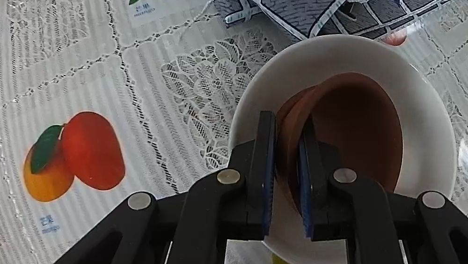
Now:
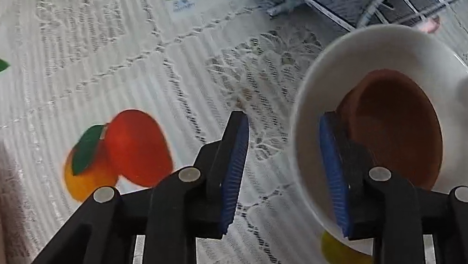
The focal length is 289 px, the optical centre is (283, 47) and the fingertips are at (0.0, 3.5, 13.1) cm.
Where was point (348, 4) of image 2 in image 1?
[301, 13]
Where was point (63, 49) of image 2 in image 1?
[29, 49]
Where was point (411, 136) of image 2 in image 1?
[369, 143]
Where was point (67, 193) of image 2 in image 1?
[25, 190]
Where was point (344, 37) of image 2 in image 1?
[293, 46]
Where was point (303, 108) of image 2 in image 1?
[247, 118]
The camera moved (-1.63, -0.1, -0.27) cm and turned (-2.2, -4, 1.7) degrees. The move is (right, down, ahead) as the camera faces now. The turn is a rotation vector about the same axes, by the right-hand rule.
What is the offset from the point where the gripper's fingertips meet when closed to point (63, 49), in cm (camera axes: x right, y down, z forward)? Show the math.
Match in image 1: (29, 49)
Lens distortion: too large to triangulate
Depth by eye ≈ 17.6 cm
Right of the camera ≈ -17.1 cm
Down from the camera ≈ 0.2 cm
From the fingertips = (right, down, depth) - fingertips = (-17.1, 0.2, 17.6) - (0.0, 3.5, 13.1) = (-17.1, -3.3, 4.5) cm
Between the fingers? no
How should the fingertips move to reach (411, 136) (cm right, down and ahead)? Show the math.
Match in image 1: (369, 143)
Lens distortion: too large to triangulate
Depth by eye ≈ 13.4 cm
Right of the camera ≈ 6.6 cm
Down from the camera ≈ 4.6 cm
From the fingertips = (right, down, depth) - fingertips = (6.6, 4.6, 13.4) - (0.0, 3.5, 13.1) = (6.6, 1.1, 0.3) cm
Between the fingers? no
